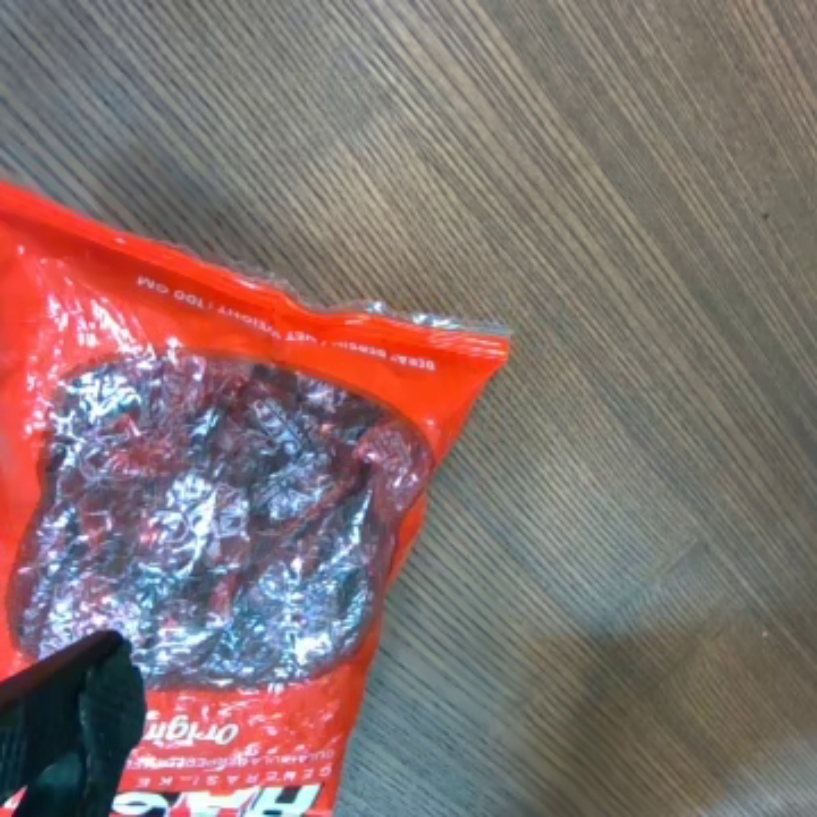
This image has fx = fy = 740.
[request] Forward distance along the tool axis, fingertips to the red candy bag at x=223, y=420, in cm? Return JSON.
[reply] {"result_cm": 6.7}
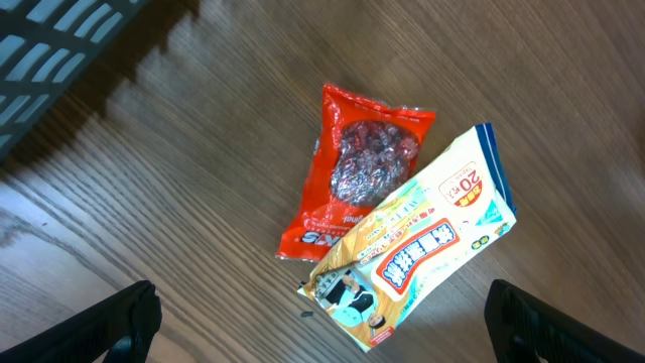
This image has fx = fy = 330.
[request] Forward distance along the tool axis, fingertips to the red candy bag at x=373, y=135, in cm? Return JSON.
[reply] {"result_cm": 19.6}
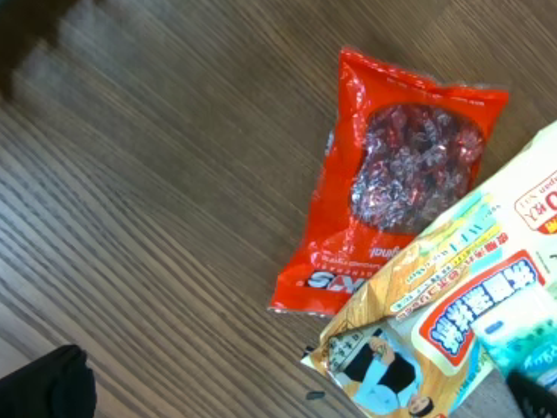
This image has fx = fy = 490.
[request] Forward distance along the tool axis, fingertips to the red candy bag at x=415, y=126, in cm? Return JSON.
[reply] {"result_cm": 19.5}
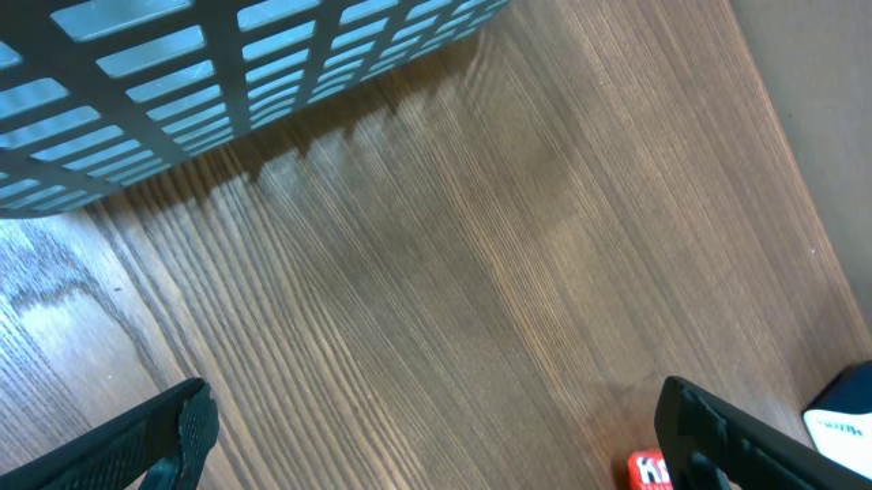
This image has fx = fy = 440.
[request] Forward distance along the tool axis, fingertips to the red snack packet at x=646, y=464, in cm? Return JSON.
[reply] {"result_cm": 17.4}
